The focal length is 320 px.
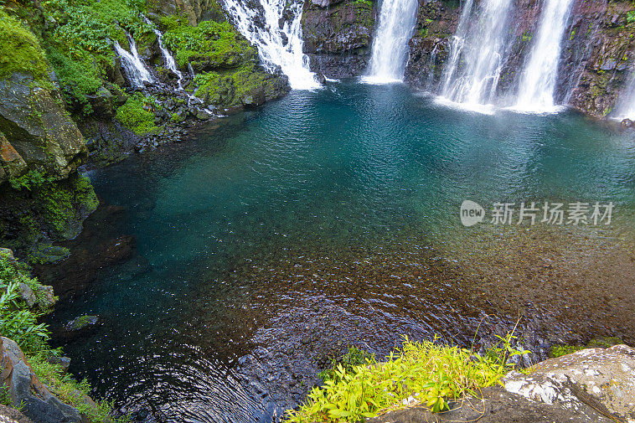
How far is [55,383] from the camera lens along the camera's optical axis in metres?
5.20

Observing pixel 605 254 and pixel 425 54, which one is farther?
pixel 425 54

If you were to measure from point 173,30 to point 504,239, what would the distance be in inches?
1058

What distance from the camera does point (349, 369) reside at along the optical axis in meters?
7.66

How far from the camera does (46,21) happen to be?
51.0 ft

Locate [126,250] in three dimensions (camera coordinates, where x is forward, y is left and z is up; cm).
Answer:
(1157, 703, -142)

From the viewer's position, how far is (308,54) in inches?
1276

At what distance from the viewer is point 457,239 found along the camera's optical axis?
11782 mm

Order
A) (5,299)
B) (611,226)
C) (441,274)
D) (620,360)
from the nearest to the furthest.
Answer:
(620,360)
(5,299)
(441,274)
(611,226)

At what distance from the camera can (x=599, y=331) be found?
8.46 m

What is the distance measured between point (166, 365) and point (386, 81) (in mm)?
30426

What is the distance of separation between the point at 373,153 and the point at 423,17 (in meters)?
18.2

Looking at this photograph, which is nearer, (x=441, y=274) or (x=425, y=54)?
(x=441, y=274)

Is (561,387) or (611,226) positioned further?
(611,226)

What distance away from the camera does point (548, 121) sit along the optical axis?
20875mm

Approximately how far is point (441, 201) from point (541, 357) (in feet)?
24.0

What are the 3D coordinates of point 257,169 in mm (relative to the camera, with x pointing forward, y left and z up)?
(16961, 3215, 2240)

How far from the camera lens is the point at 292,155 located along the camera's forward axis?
18.3 m

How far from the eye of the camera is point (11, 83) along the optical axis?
10.7 meters

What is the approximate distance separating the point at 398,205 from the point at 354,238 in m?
3.07

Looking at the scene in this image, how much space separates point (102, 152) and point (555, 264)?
21.7 m

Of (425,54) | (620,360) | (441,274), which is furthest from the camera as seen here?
(425,54)

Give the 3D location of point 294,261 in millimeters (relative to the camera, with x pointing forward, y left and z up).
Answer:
(10976, 804, -1737)
